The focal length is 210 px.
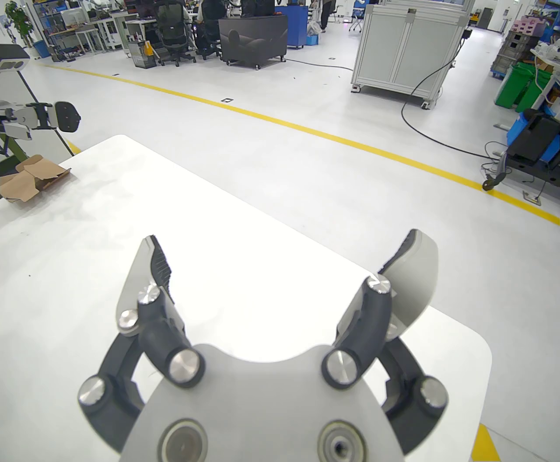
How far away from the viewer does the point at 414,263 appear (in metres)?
0.079

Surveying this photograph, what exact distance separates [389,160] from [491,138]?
4.348 ft

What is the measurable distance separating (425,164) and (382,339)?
6.360ft

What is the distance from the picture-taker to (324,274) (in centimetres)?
34.0

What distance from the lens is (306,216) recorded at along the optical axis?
1.237 metres

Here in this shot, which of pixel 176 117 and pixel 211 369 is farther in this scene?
pixel 176 117

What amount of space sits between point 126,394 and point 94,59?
12.452ft

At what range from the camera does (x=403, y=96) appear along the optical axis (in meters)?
2.487

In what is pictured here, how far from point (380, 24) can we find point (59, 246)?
286.7 centimetres

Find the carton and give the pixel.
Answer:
(30, 179)

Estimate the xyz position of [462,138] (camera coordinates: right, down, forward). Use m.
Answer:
(1.740, -0.759, 1.861)

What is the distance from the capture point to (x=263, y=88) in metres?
2.525

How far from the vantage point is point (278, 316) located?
0.988ft

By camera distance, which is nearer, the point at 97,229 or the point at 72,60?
the point at 97,229

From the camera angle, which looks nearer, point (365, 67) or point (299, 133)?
point (299, 133)

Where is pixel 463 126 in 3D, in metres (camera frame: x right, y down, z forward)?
(1.918, -0.956, 2.027)

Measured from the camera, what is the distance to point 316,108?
2.199m

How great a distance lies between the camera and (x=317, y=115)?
2083 millimetres
